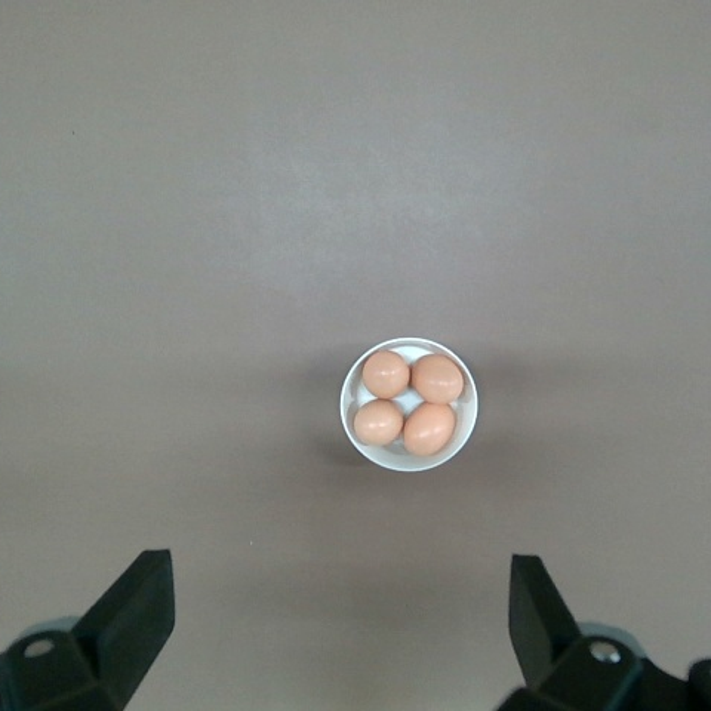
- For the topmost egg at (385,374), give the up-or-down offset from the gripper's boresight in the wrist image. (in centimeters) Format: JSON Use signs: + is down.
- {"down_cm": -0.8}
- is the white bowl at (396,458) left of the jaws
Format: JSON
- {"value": false}
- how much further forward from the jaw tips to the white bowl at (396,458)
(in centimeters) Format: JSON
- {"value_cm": 35.0}
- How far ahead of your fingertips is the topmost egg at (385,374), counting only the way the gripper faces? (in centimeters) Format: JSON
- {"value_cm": 33.1}
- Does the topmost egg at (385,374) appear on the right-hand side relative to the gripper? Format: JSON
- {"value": true}
